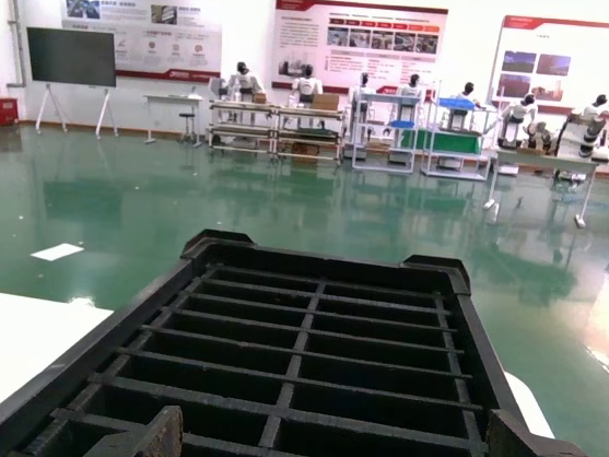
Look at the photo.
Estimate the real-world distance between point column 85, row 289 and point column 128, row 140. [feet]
16.1 ft
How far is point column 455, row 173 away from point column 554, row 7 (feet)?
8.2 ft
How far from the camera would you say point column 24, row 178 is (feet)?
13.9 ft
